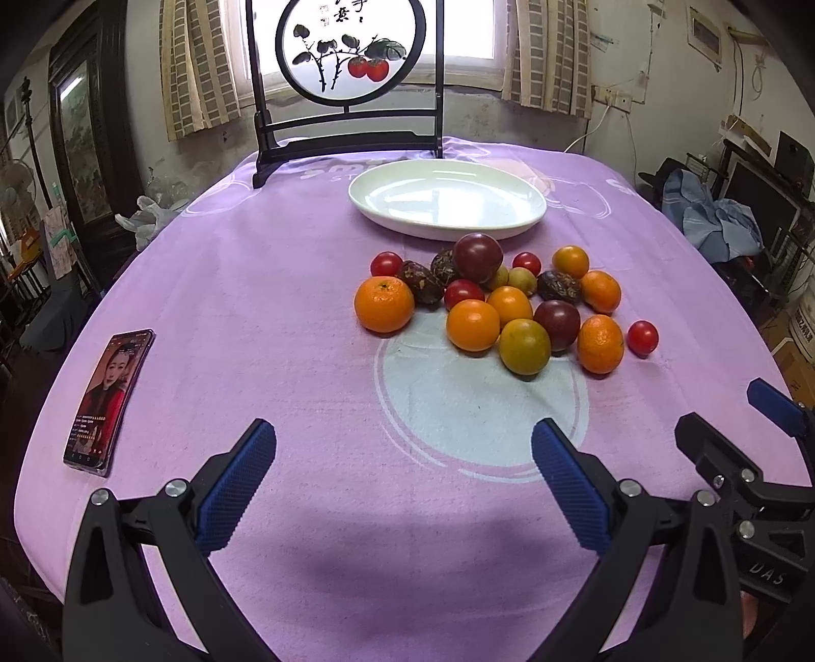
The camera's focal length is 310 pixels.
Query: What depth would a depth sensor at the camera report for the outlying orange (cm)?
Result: ~22.7 cm
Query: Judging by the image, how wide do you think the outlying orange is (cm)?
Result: ~4.7 cm
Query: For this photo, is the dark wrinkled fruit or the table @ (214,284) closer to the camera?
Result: The dark wrinkled fruit
